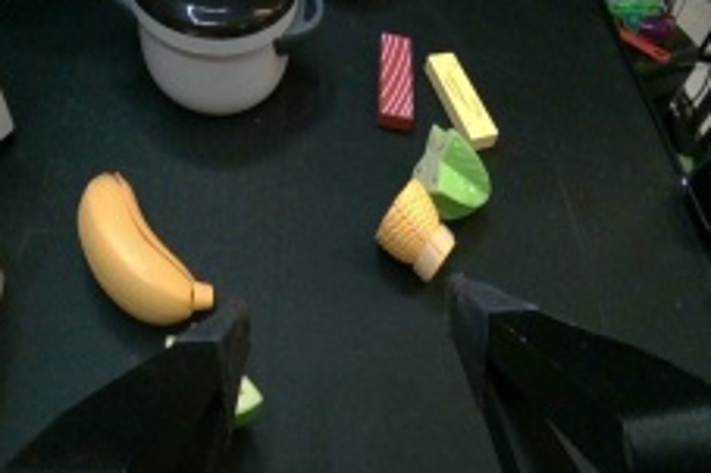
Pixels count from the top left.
**Going sideways from the right border of the picture to the banana, would the path cross the yellow block near (458, 101)'s horizontal position?
A) no B) yes**
B)

**Going from the top of the image toward the bottom, which do you get to later: the banana or the red block near (393, 83)?
A) the red block B) the banana**
B)

**To make the banana as far from the camera as the yellow block near (458, 101), which way would the banana need to move, toward the camera or away from the camera?
A) away from the camera B) toward the camera**
A)

**From which side of the photo should a sideways-moving cover start so that the red block near (393, 83) stays visible longer than the banana, left or right?
A) left B) right**
A)

**To centre the whitish pot near (217, 45) in the next shot, should the wrist yaw right or left?
A) left B) right**
A)

**Which of the banana or the yellow block near (458, 101) could a straight wire from the camera reach only using the longer length?
A) the yellow block B) the banana**
A)

